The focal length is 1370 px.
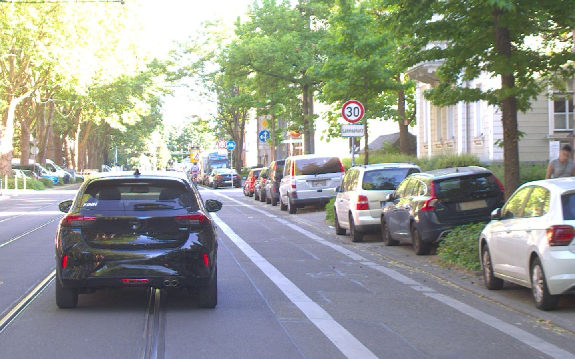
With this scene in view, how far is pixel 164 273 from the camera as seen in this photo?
13475mm

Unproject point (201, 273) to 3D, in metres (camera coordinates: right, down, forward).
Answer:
(-0.85, 0.93, 13.56)

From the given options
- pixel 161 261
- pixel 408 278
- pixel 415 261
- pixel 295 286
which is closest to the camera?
pixel 161 261

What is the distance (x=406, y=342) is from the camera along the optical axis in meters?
12.3

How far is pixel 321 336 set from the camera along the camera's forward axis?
12.5m

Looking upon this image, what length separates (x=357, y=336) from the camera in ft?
41.3

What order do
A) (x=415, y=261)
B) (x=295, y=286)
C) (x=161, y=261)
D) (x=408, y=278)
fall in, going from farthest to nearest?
(x=415, y=261) > (x=408, y=278) > (x=295, y=286) > (x=161, y=261)

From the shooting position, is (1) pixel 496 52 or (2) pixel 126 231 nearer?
(2) pixel 126 231

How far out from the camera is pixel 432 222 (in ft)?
78.7

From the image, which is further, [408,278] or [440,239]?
[440,239]

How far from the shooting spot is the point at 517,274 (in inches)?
659

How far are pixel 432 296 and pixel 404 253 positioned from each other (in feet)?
26.5

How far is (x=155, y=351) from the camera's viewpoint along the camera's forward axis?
1128 centimetres

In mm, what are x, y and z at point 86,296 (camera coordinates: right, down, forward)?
(-2033, 1174, 13810)

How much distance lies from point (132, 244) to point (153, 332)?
136cm

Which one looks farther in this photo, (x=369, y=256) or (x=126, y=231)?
(x=369, y=256)

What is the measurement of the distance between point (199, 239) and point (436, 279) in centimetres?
701

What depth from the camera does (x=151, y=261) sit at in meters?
13.4

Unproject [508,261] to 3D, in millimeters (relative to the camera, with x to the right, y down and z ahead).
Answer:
(2761, 1016, 17194)

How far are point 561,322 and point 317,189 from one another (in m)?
29.8

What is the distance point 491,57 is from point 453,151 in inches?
1285

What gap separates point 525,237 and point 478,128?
33.3 metres

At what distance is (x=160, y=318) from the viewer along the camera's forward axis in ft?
45.1
